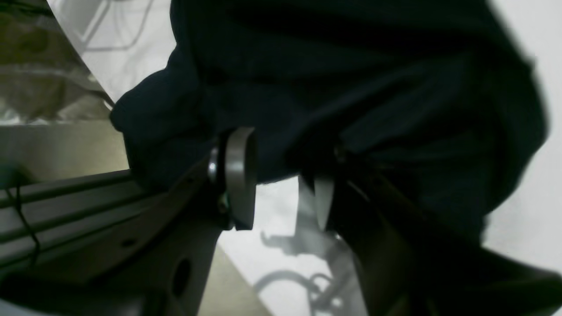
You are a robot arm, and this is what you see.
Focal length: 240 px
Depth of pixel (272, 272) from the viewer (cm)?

Depth: 24.7cm.

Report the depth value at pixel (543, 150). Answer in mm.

Its depth is about 168mm.

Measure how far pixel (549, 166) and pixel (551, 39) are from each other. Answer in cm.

Straight line: 9.0cm.

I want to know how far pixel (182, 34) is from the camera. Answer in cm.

20.0cm.

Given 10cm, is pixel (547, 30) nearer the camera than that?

No.

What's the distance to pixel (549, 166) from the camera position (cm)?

It's roughly 17.2cm from the lens.

